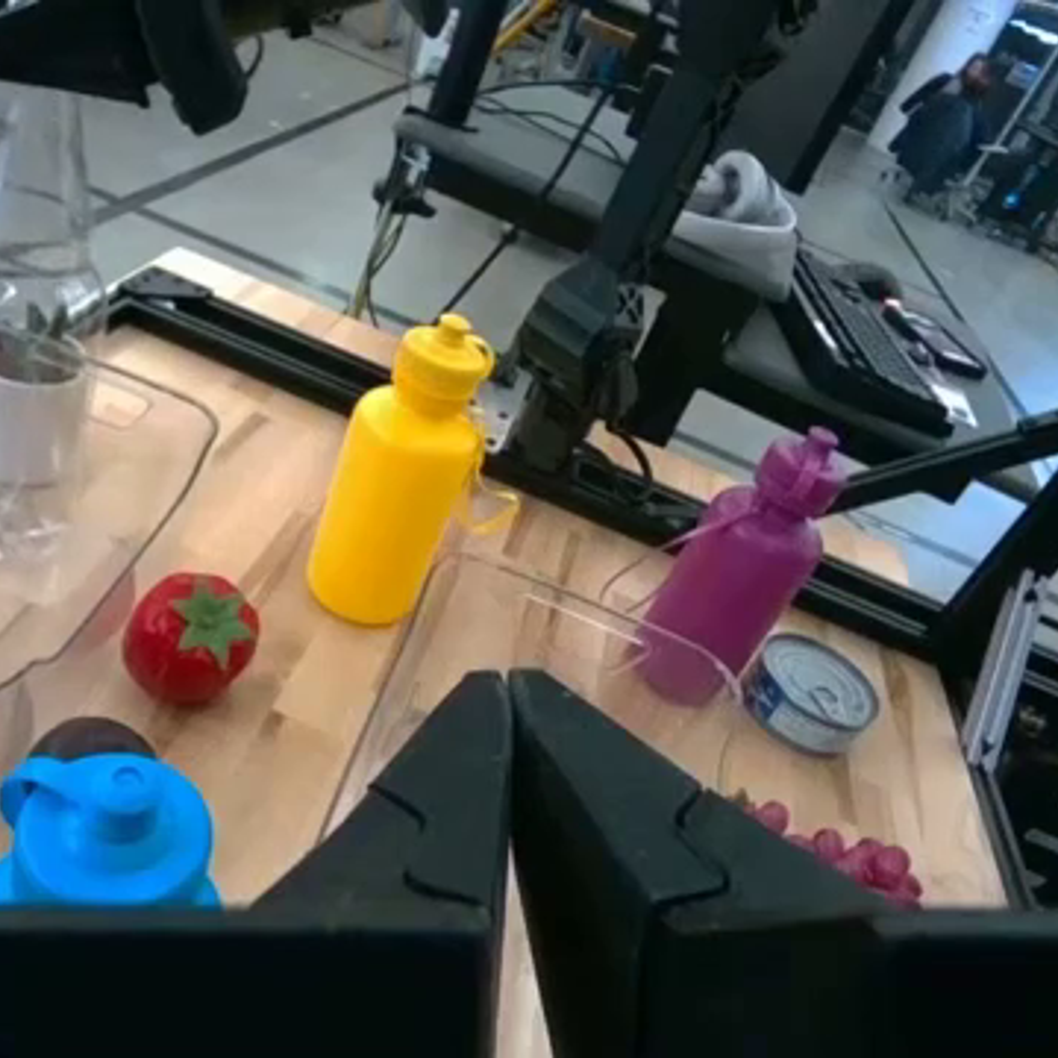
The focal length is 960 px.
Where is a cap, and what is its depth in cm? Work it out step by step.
Position in the image: (445, 357)
Edge pixels: (403, 343), (490, 372)
Apparent span = √((490 − 403)² + (372 − 343)²) = 92 px
True span ≈ 4.8 cm
Depth = focal length × true span ÷ apparent span = 960 × 4.8 ÷ 92 = 50.1 cm
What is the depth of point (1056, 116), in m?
4.745
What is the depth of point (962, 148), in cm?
485.9
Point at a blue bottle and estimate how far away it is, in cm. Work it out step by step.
Position in the image: (104, 812)
Edge pixels: (14, 828), (210, 830)
Apparent span = √((210 − 14)² + (830 − 828)²) = 196 px
True span ≈ 4.6 cm
Depth = focal length × true span ÷ apparent span = 960 × 4.6 ÷ 196 = 22.5 cm
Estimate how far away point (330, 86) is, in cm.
500.4
